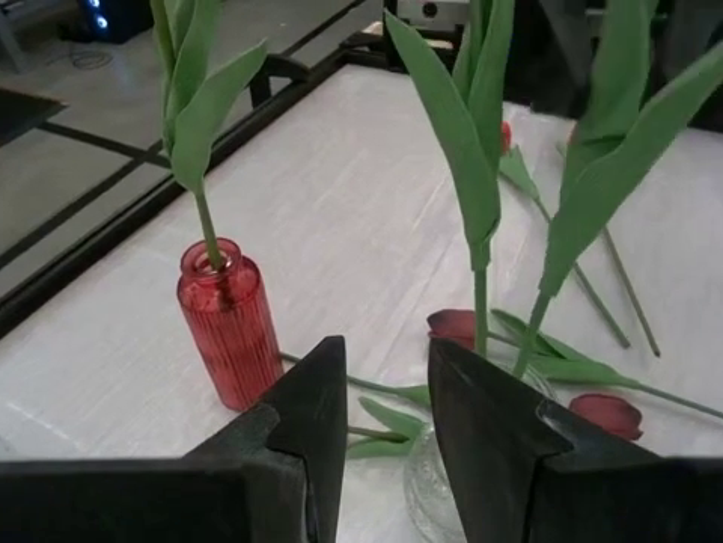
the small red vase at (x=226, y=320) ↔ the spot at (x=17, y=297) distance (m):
0.259
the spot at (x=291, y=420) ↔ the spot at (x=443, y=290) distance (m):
0.378
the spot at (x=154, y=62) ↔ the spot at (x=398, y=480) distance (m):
3.142
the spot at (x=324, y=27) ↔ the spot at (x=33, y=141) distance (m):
1.850
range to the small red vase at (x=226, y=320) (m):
0.286
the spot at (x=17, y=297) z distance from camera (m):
0.415
